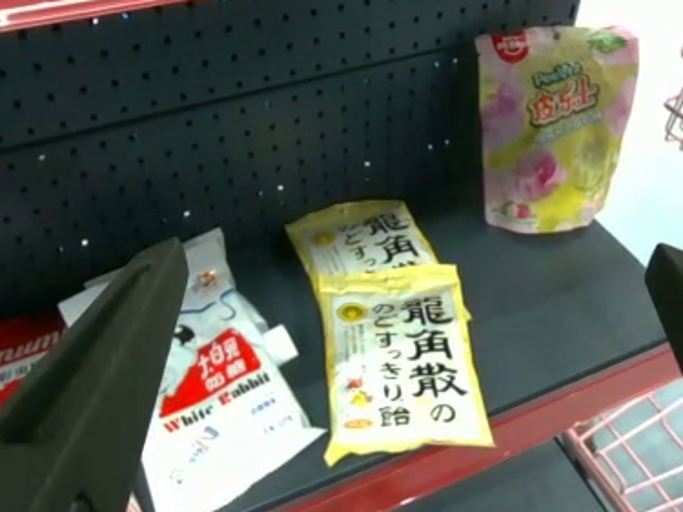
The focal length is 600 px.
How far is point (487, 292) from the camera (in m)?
0.598
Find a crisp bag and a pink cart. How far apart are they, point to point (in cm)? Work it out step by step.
Crisp bag: pixel (556, 71), depth: about 58.1 cm
Pink cart: pixel (678, 498), depth: about 93.7 cm
Difference across the image: about 61.6 cm
Depth difference = 93.7 - 58.1 = 35.6 cm
Straight-line distance = sqrt(difference across the image^2 + depth difference^2) = sqrt(61.6^2 + 35.6^2) = 71.1 cm
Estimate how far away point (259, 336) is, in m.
0.514
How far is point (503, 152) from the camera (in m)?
0.611
